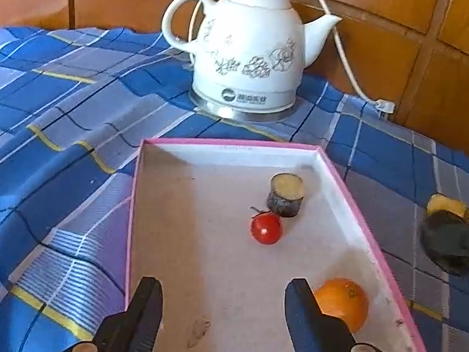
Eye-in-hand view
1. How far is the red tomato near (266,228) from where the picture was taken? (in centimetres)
about 26.5 centimetres
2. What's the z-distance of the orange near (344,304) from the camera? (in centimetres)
about 20.1 centimetres
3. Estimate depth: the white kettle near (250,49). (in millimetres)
about 377 millimetres
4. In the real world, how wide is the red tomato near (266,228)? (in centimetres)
about 2.7 centimetres
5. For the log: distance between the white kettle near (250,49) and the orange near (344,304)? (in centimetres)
about 30.4 centimetres
